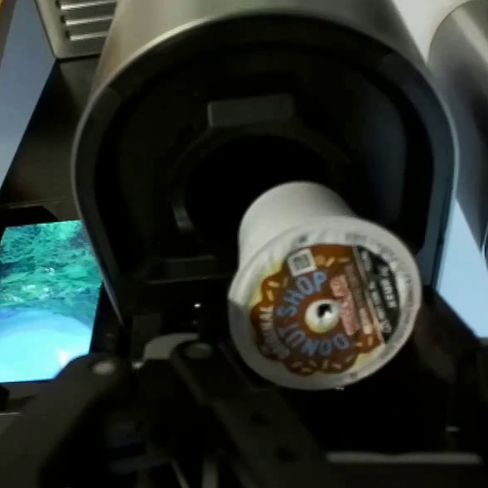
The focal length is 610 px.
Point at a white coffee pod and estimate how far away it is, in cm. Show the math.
Position in the image: (326, 281)
Edges: (235, 274), (419, 305)
Apparent size = √((419 − 235)² + (305 − 274)²) = 187 px
Actual size ≈ 4.6 cm
Distance = focal length × actual size ÷ apparent size = 610 × 4.6 ÷ 187 = 15.0 cm
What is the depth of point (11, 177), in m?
0.334
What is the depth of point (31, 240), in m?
0.293
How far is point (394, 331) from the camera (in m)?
0.153
